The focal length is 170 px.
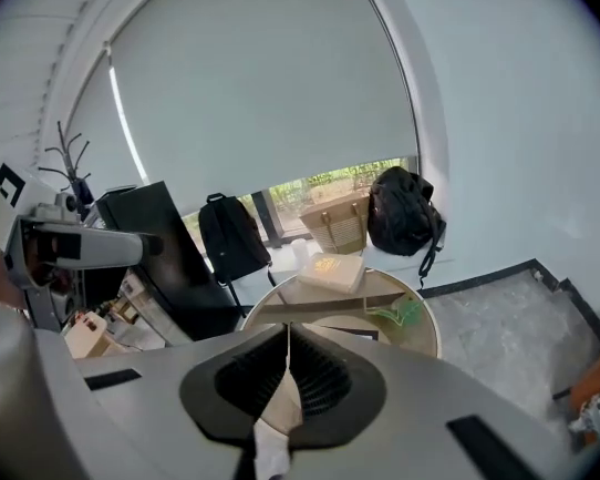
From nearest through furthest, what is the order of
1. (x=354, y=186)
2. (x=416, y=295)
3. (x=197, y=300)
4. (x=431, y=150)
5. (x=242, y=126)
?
(x=416, y=295) → (x=431, y=150) → (x=242, y=126) → (x=197, y=300) → (x=354, y=186)

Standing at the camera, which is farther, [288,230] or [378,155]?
[288,230]

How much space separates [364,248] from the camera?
0.90 m

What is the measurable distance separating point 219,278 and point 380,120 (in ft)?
4.02

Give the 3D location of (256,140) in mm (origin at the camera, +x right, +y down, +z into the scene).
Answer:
(-228, -537, 806)

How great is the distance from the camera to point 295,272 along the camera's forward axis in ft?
3.00

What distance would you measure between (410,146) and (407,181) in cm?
34.2

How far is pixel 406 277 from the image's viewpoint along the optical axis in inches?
33.44

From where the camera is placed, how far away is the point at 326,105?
0.69 meters

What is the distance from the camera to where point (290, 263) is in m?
0.97

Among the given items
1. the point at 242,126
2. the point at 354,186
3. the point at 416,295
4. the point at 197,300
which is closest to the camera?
the point at 416,295

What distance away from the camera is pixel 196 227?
1177 millimetres

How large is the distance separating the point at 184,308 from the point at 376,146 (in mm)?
1330

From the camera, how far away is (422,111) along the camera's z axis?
23.25 inches

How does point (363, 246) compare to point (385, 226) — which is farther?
point (363, 246)

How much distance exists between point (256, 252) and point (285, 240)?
0.933ft

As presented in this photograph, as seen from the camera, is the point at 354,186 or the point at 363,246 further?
the point at 354,186

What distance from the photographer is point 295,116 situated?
73.2 cm

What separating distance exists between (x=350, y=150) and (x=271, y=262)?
29.31 inches

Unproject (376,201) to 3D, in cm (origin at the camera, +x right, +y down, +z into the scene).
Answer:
(34.4, -17.2, 71.2)

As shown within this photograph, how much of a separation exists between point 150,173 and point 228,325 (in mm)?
1306

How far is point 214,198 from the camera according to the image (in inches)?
35.69

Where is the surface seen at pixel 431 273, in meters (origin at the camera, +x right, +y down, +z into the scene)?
(0.743, 0.185, 0.821)
